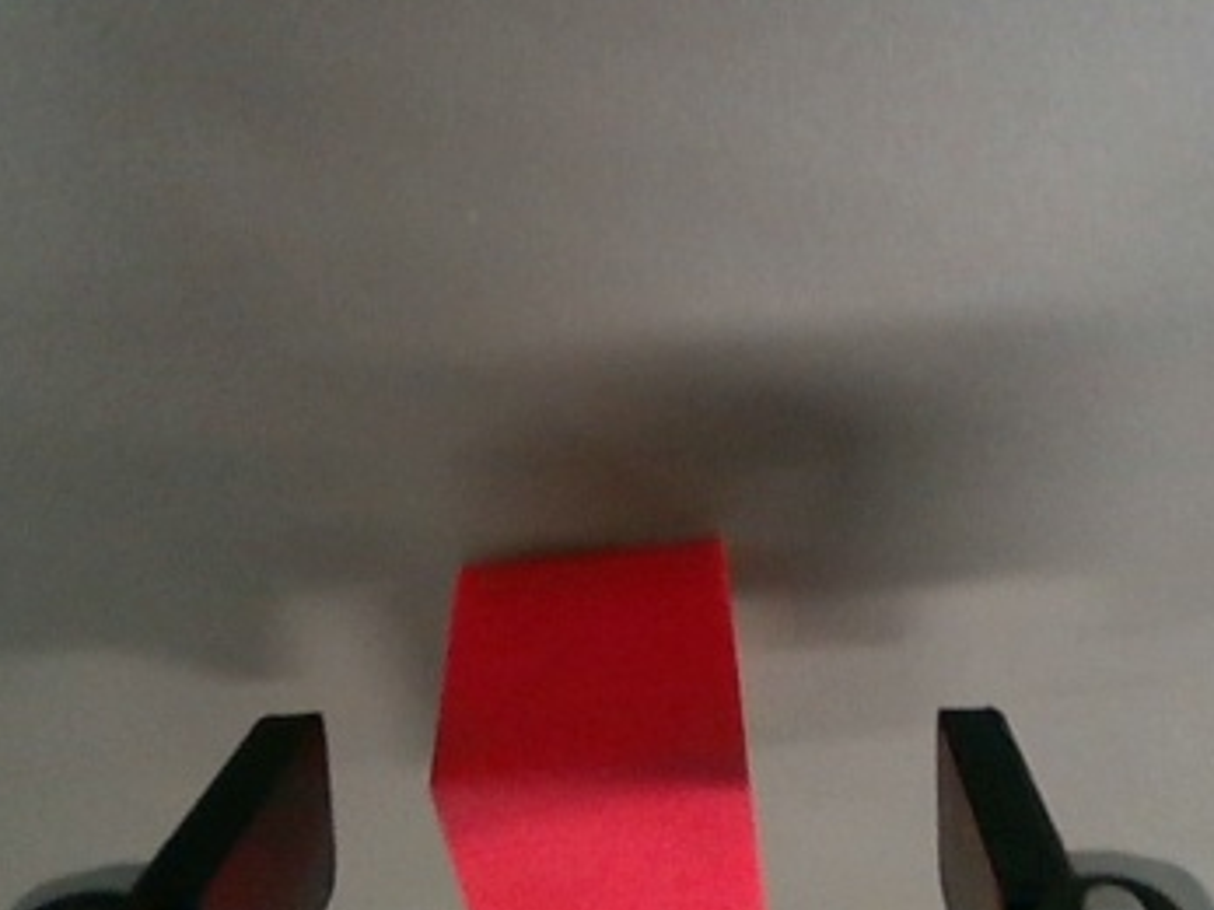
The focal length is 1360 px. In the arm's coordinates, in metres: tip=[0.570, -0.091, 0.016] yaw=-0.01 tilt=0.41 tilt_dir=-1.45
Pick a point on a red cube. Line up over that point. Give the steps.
Red cube: pixel (600, 750)
Where the gripper would land: (633, 760)
Error right in the image ≈ -0.003 m
Error up in the image ≈ 0.016 m
Image right, in the arm's axes = (cos(yaw), sin(yaw)) = (cos(-0.01), sin(-0.01)) = (1.000, -0.010)
Image up, in the arm's axes = (-sin(yaw), cos(yaw)) = (0.010, 1.000)
Move = error right × image right + error up × image up = -0.003 × (1.000, -0.010) + 0.016 × (0.010, 1.000) = (-0.003, 0.016) m
New position = tip + move = (0.570, -0.091) + (-0.003, 0.016) = (0.567, -0.075) m
Length of the move = √((-0.003)² + 0.016²) = 0.016 m
Lined up before moving (within 0.02 m)? 0.016 < 0.02, so yes
